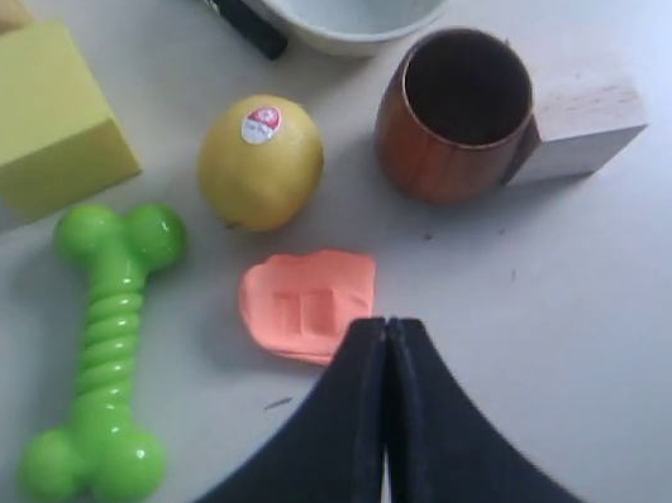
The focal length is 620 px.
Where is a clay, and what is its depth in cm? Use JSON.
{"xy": [308, 305], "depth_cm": 31.5}
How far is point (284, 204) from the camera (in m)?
0.30
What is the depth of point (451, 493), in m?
0.06
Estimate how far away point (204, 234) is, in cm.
33.2
